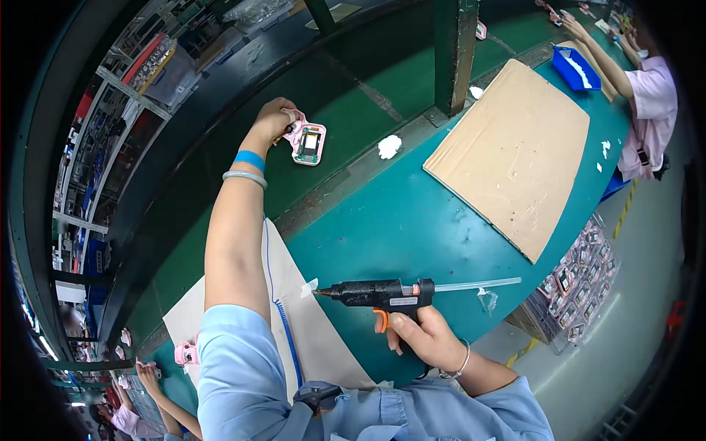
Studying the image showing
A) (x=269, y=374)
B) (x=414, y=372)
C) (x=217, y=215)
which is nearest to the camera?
(x=269, y=374)

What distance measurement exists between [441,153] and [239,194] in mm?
302

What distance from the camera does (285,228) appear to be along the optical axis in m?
0.377

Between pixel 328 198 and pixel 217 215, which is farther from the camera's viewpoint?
pixel 328 198

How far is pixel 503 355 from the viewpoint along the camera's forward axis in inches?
31.21

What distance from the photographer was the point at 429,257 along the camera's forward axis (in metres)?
0.312

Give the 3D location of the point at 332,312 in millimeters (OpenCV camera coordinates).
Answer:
(-35, 153, 329)

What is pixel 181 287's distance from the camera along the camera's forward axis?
43.5 centimetres

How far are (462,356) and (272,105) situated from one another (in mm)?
486

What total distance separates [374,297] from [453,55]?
1.002 feet

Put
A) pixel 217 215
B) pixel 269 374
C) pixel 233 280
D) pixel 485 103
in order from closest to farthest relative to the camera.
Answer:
pixel 269 374 < pixel 233 280 < pixel 217 215 < pixel 485 103

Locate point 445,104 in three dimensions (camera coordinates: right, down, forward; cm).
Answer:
(14.9, -18.2, 32.1)

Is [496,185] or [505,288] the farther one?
[496,185]

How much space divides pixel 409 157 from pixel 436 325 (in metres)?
0.253

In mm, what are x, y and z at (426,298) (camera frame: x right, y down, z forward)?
(76, 90, 220)

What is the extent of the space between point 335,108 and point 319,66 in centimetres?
17.3

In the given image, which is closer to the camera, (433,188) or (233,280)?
(233,280)

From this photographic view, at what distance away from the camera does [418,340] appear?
20.8 centimetres

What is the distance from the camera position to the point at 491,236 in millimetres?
295

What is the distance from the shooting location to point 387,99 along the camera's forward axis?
1.327ft

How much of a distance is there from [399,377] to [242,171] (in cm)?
39.0

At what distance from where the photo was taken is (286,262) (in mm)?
365

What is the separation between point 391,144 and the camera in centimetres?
36.7
